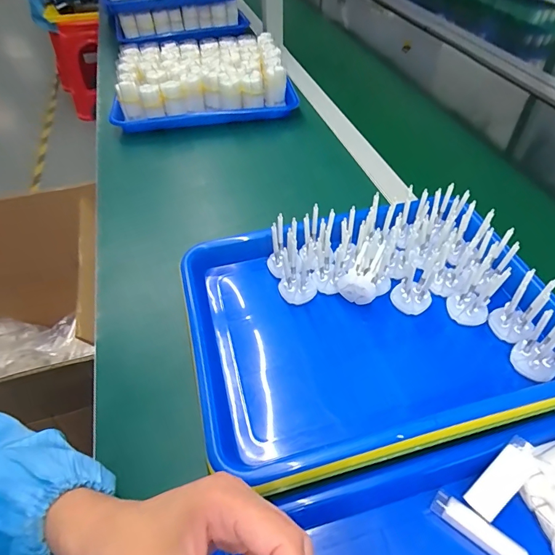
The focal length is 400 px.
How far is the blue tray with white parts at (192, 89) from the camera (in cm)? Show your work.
Edges: (110, 113), (296, 95)
Physical span: about 34.6 cm
Apparent span = sqrt((296 - 110)^2 + (113 - 95)^2) = 187 px
Distance = focal length * physical span / apparent span = 400 * 34.6 / 187 = 74.0 cm
